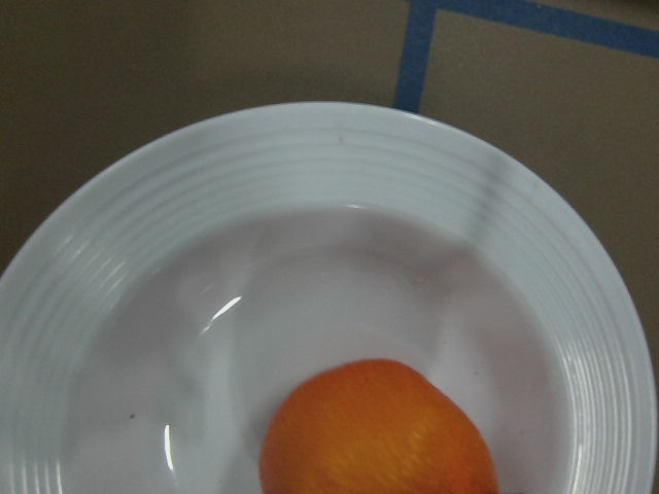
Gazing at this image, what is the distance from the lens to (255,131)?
0.452 ft

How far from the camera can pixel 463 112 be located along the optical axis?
7.07 inches

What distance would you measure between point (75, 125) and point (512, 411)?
18.2 centimetres

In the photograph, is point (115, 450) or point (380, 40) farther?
point (380, 40)

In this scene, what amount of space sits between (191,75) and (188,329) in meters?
0.088

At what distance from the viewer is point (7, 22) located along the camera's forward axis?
16.1 centimetres

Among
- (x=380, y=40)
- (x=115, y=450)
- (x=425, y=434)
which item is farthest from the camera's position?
(x=380, y=40)

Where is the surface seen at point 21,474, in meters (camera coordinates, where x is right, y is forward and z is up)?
(-0.090, 0.139, -0.066)

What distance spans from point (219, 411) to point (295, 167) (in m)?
0.090

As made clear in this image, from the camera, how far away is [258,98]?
171mm

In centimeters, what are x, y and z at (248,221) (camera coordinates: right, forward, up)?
(-2.5, 14.8, 0.9)

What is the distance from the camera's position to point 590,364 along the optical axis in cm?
15.6

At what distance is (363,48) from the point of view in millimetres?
174

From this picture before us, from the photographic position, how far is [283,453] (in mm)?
139

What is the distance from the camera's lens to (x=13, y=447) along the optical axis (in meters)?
0.138

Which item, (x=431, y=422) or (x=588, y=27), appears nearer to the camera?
(x=431, y=422)

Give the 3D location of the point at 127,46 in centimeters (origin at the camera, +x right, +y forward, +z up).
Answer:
(-7.0, 16.6, 7.0)

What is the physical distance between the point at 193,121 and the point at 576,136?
0.473 ft

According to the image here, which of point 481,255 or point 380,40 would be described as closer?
point 481,255

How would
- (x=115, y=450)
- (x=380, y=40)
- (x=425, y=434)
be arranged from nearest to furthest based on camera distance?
1. (x=425, y=434)
2. (x=115, y=450)
3. (x=380, y=40)

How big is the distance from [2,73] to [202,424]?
0.138 meters

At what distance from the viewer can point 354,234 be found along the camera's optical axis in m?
0.156

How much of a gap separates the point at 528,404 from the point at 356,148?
0.106 m
